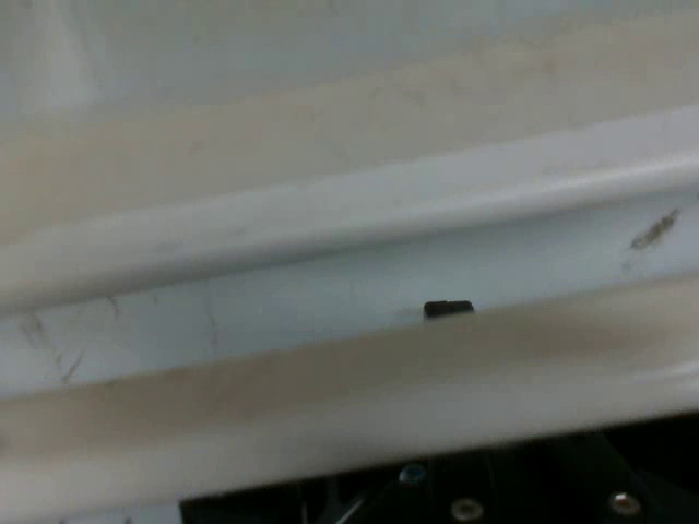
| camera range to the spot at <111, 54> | 25 cm |
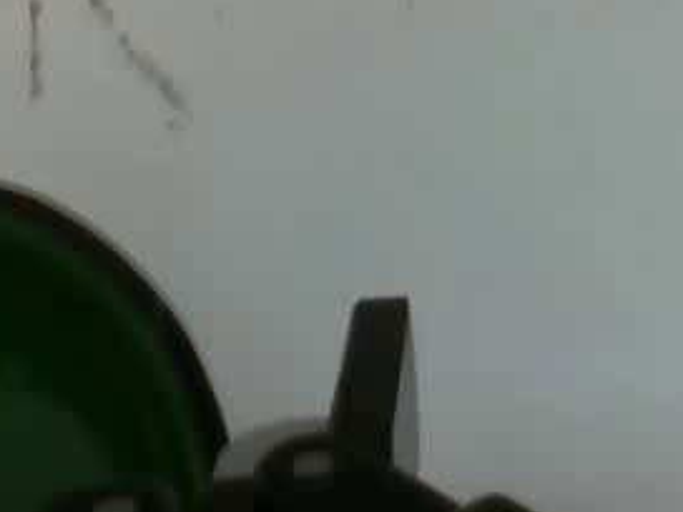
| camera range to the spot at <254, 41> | 35 cm |
